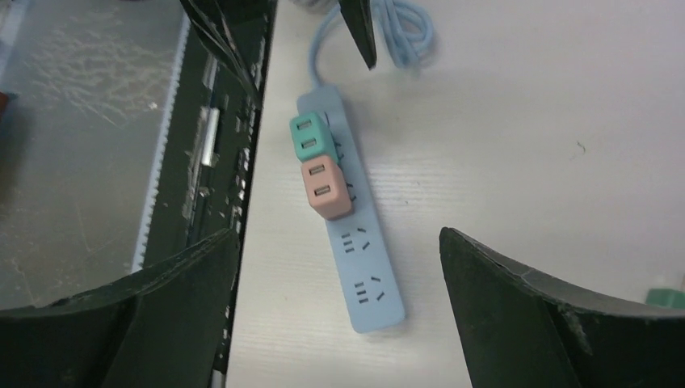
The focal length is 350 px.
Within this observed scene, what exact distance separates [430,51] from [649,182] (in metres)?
0.217

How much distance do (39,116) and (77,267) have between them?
0.817 feet

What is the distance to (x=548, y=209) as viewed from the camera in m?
0.282

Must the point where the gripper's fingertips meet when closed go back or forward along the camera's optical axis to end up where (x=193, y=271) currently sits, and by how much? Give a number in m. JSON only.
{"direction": "back", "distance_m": 0.045}

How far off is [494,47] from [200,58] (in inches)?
13.41

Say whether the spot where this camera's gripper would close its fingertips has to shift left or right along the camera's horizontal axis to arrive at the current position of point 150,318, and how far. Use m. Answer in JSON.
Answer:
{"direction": "left", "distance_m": 0.043}

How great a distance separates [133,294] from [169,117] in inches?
15.67

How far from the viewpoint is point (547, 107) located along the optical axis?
0.998 feet

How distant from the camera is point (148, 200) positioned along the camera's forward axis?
15.68 inches

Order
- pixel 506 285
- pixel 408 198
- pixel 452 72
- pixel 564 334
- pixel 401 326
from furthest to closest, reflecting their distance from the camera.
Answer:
pixel 452 72 > pixel 408 198 > pixel 401 326 > pixel 506 285 > pixel 564 334

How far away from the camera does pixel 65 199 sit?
436 millimetres

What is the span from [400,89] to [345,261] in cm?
18.0

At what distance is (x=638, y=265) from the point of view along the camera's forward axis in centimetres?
25.5

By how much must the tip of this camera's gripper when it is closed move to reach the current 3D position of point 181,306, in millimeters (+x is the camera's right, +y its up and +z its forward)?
(-43, -14, -53)

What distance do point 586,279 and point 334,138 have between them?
0.763 feet

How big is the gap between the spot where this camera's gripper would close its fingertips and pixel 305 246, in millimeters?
189

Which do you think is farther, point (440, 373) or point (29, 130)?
point (29, 130)

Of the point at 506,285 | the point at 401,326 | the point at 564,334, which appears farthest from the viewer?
the point at 401,326

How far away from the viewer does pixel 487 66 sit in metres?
0.330

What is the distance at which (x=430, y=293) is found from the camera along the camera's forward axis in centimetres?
29.1

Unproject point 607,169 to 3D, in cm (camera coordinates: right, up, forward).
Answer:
(21.4, 2.1, 27.8)

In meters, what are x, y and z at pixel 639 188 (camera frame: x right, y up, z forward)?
(0.232, 0.005, 0.268)

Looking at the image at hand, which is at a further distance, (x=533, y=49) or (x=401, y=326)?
(x=533, y=49)

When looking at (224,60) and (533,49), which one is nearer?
(224,60)

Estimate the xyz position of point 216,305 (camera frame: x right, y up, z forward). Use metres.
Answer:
(-0.044, -0.039, 0.123)

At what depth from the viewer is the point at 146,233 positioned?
38.6 centimetres

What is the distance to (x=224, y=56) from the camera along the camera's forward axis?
258mm
